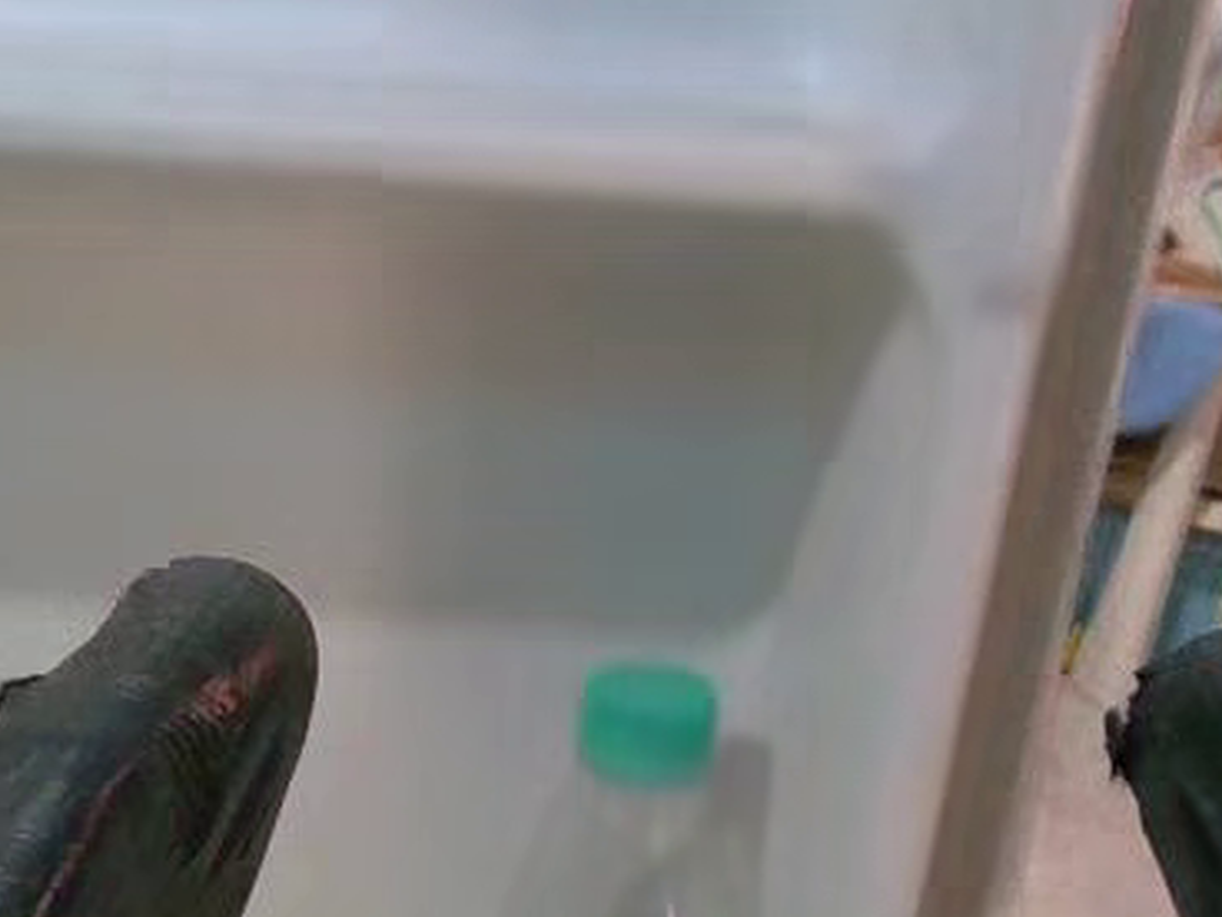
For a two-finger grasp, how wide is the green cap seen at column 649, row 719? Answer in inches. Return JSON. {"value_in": 1.1}
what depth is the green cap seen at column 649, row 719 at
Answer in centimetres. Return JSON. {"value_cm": 28.4}
